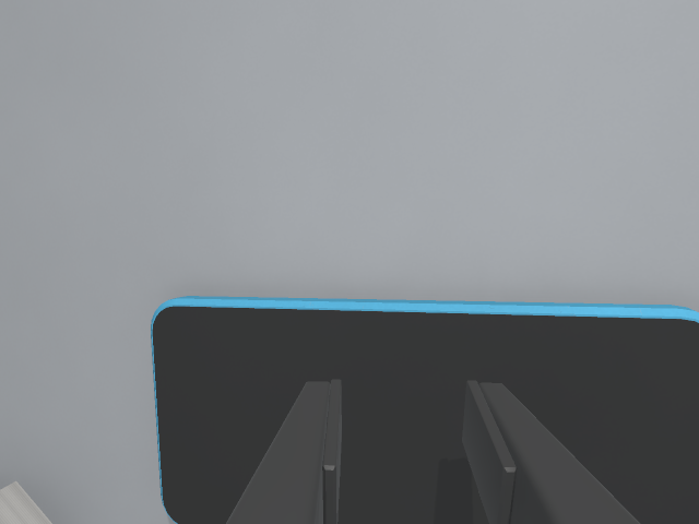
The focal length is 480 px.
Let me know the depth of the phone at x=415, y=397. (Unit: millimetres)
123 mm
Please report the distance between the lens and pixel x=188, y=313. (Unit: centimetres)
14.0 cm
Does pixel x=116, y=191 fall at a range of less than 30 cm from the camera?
yes
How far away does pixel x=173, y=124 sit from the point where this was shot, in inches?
5.7 in
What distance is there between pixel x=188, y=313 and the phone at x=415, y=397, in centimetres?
6.8 cm
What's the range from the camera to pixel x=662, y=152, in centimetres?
11.1 cm
